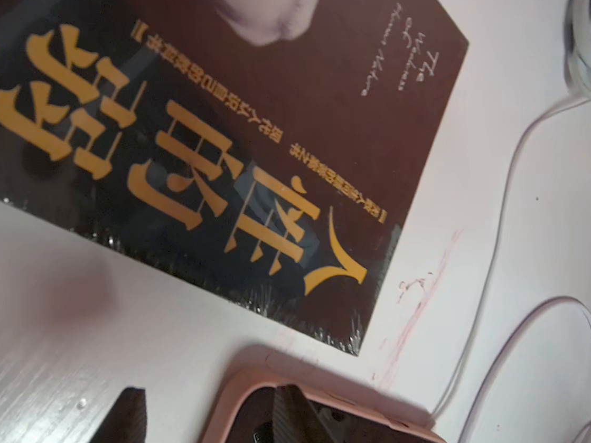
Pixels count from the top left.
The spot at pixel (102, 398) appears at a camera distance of eleven centimetres.
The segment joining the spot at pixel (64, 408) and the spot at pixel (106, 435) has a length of five centimetres.
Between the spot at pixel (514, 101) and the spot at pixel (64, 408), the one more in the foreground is the spot at pixel (64, 408).
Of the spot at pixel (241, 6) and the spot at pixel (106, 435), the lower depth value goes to the spot at pixel (106, 435).
